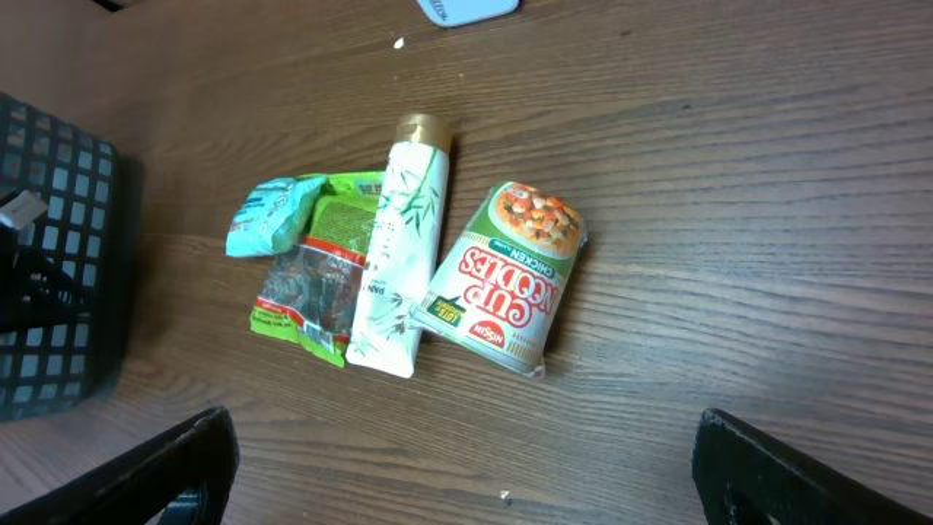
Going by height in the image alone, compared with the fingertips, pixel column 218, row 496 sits lower.
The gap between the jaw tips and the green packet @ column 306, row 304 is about 35.0 cm.
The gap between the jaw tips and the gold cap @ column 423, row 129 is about 31.8 cm.
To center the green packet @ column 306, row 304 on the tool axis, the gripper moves 13.9 cm left and 13.7 cm down.
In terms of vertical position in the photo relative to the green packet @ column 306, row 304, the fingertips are further down.
